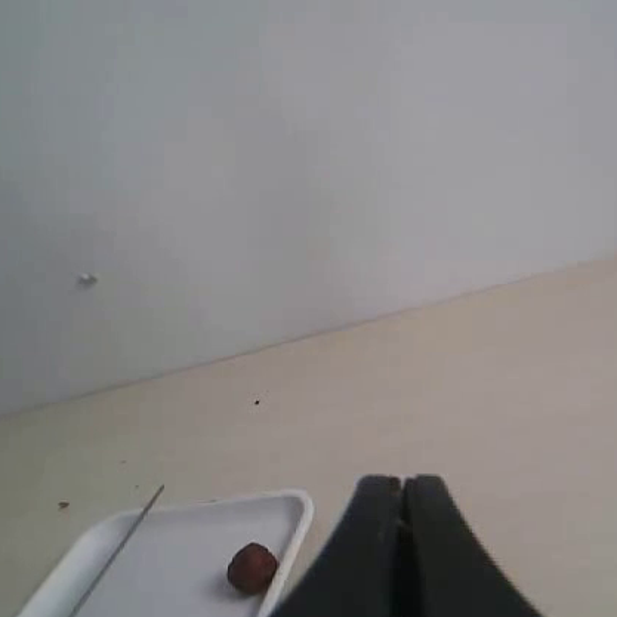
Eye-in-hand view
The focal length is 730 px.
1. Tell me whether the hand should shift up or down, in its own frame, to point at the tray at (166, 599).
Down
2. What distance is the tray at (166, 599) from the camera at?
About 44.7 centimeters
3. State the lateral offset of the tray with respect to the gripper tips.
13.8 centimeters to the left
